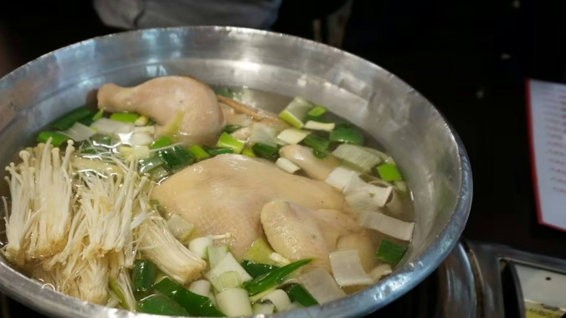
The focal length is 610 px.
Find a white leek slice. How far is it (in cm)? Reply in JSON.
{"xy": [386, 225], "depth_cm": 38.9}
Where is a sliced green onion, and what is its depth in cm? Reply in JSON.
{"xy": [188, 299], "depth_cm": 33.3}
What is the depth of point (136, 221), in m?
0.353
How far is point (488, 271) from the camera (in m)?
0.407
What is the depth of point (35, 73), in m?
0.432
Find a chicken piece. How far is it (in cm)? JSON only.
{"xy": [237, 196], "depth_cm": 38.2}
